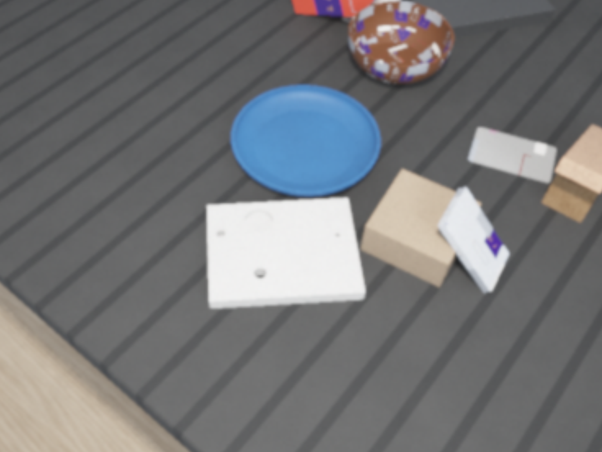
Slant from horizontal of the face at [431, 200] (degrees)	0°
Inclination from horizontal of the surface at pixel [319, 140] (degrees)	0°
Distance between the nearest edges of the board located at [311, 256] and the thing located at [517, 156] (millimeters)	151 mm
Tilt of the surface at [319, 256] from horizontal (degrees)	0°
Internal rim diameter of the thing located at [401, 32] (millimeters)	116 mm
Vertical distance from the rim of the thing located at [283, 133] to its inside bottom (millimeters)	15 mm
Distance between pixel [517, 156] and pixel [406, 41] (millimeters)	206 mm
